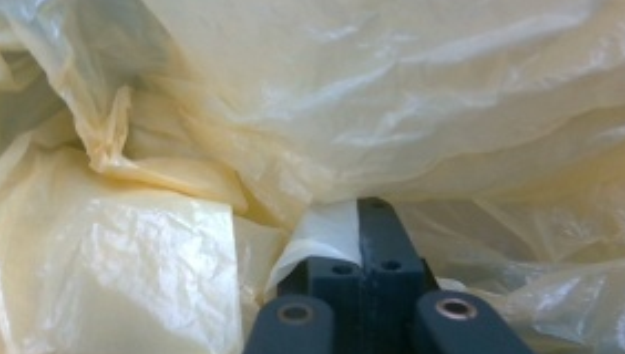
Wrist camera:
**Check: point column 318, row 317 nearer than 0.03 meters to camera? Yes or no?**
No.

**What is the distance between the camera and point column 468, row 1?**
Somewhere near 0.112 meters.

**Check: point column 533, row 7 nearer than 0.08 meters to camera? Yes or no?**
No.

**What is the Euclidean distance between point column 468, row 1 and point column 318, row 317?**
roughly 0.081 meters

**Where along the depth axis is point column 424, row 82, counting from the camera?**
Roughly 0.113 meters from the viewpoint.

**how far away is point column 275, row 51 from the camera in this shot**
Close to 0.118 meters.

